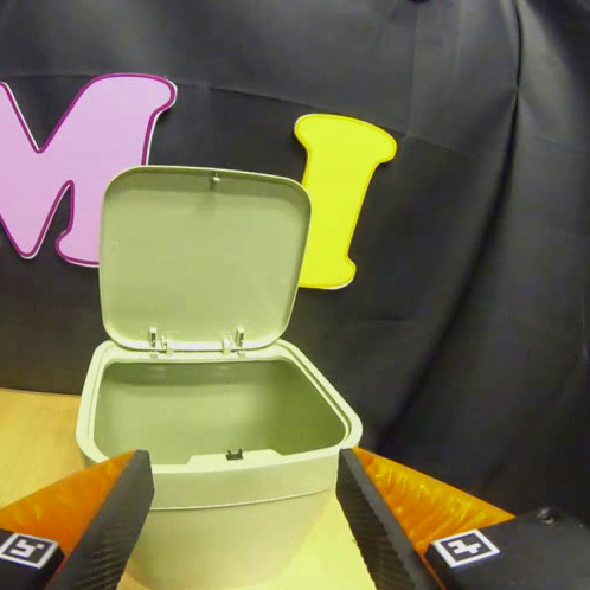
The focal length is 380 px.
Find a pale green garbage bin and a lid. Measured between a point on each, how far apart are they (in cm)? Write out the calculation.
Pale green garbage bin: pixel (209, 395), depth ≈ 42.0 cm
Lid: pixel (203, 226), depth ≈ 32.6 cm
Gap across the image ≈ 19.6 cm
Depth gap = 42.0 - 32.6 = 9.4 cm
Distance = sqrt(gap across the image^2 + depth gap^2) = sqrt(19.6^2 + 9.4^2) = 21.7 cm
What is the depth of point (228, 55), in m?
0.40
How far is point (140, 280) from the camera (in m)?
0.34
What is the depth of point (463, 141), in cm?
50.7
